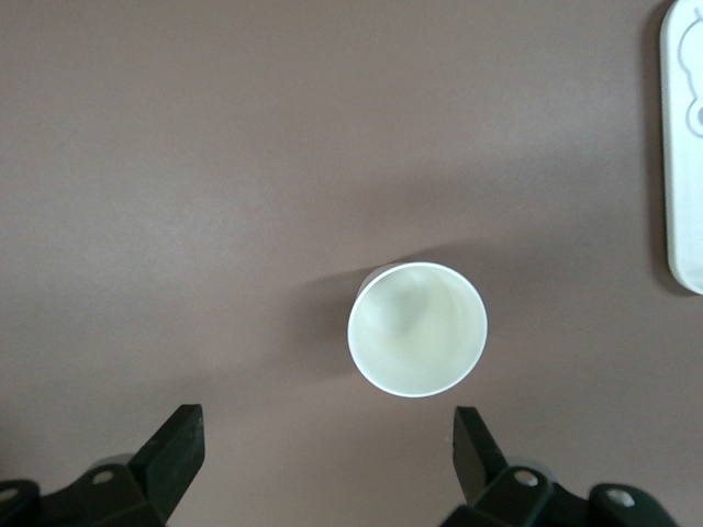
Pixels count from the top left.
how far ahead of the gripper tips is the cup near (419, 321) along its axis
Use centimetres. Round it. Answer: The forward offset of the cup near (419, 321) from the gripper's fingertips along the approach axis is 15 cm.
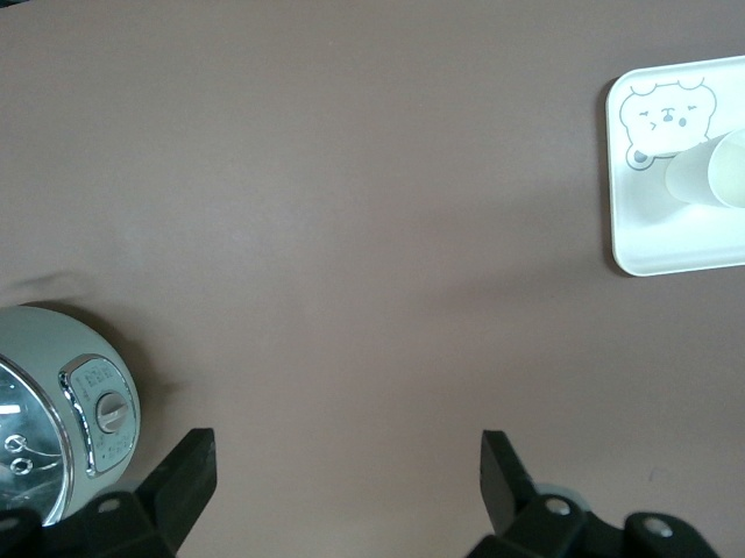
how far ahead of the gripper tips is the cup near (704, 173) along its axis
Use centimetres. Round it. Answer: The forward offset of the cup near (704, 173) from the gripper's fingertips along the approach axis is 27 cm.
